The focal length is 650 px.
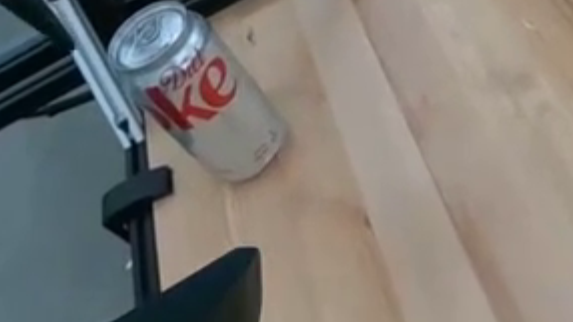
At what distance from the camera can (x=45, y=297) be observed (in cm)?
171.8

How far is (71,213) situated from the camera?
1.853m

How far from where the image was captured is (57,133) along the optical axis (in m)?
2.093

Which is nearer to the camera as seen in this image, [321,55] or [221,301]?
[221,301]

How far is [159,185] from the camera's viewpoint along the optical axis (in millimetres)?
496

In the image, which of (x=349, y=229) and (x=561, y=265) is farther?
(x=349, y=229)

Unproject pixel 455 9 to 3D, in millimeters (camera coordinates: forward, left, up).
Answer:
(467, -125, 112)

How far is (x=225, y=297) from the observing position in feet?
0.284

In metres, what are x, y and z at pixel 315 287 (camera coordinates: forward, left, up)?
(0.393, -0.018, -0.076)

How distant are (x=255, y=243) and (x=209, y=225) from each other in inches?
1.73

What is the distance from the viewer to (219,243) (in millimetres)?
447

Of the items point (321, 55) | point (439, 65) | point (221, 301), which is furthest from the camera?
point (321, 55)

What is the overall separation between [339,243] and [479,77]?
0.145 metres

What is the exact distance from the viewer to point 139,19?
40.9 centimetres

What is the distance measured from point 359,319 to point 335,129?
0.143 m

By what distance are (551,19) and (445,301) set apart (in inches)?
8.22

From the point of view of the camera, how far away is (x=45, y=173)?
79.10 inches

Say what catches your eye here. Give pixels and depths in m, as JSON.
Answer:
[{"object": "table", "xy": [423, 273], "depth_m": 0.364}]
